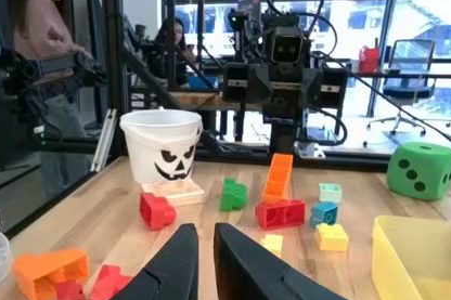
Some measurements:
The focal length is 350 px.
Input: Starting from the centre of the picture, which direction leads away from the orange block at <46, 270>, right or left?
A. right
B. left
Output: A
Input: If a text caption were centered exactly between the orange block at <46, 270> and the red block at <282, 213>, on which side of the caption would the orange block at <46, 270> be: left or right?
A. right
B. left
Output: B
